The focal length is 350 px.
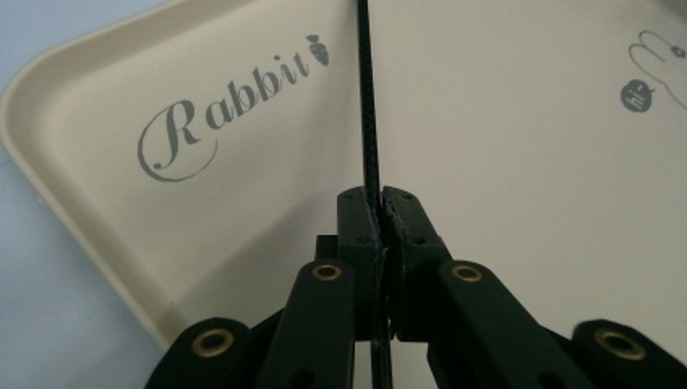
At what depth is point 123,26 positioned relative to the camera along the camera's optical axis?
149 millimetres

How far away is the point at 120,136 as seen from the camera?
0.464 ft

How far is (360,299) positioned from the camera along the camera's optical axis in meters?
0.076

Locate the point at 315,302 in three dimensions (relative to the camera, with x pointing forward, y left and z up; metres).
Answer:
(0.062, 0.005, -0.019)

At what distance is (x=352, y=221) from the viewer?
0.086m

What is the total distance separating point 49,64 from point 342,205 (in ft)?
0.443

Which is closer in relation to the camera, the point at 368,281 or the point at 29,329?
the point at 368,281

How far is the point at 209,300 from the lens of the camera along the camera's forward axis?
12.4cm

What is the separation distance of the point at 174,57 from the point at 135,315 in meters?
0.114

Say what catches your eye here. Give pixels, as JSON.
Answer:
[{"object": "stick", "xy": [365, 104]}]

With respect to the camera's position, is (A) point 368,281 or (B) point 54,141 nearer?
(A) point 368,281

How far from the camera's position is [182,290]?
0.123 meters

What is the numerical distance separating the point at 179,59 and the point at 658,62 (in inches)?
11.71

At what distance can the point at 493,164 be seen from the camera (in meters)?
0.173

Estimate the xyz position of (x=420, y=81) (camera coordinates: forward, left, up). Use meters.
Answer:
(0.185, -0.040, 0.060)

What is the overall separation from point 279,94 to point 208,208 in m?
0.063

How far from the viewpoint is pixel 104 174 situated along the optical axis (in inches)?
5.28

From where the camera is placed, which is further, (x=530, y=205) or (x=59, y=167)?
(x=530, y=205)
